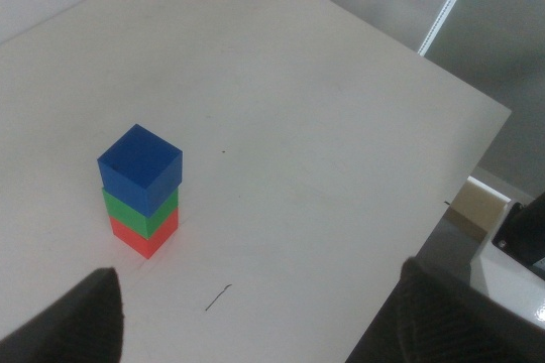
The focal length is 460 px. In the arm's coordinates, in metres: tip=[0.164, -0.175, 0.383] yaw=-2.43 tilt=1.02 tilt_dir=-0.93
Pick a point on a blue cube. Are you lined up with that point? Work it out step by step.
Blue cube: at (141, 161)
Spot straight below the gripper: below the picture
Error right in the picture ≈ -0.074 m
Error up in the picture ≈ 0.202 m
Picture right, in the arm's axes = (cos(yaw), sin(yaw)) = (cos(-2.43), sin(-2.43)) = (-0.757, -0.653)
Picture up, in the arm's axes = (-sin(yaw), cos(yaw)) = (0.653, -0.757)
Move = error right · picture right + error up · picture up = -0.074 · (-0.757, -0.653) + 0.202 · (0.653, -0.757) = (0.188, -0.105) m
New position = tip + move = (0.164, -0.175) + (0.188, -0.105) = (0.352, -0.280) m
Length of the move = √(0.188² + (-0.105)²) = 0.215 m
Lined up (within 0.02 m)? 0.215 ≥ 0.02, so no
